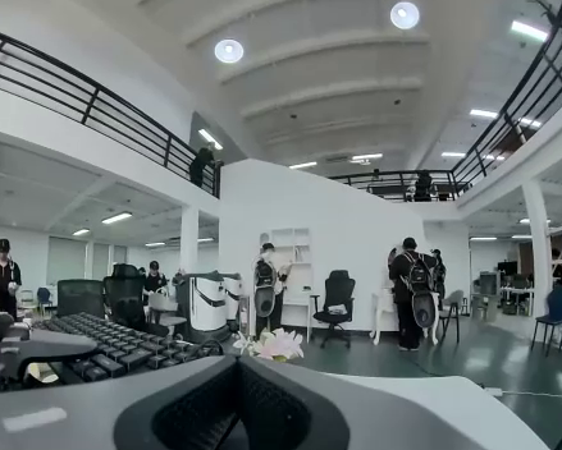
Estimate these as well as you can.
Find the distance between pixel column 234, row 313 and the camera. Around 9.5 feet.
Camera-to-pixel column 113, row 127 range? Looks like 6.5 feet.
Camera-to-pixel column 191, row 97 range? Looks like 11.5 feet.
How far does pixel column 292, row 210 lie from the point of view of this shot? Depth: 11.5 feet.
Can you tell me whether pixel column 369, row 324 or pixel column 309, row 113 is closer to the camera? That's pixel column 369, row 324.
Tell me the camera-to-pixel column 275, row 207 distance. Depth: 11.7 feet.
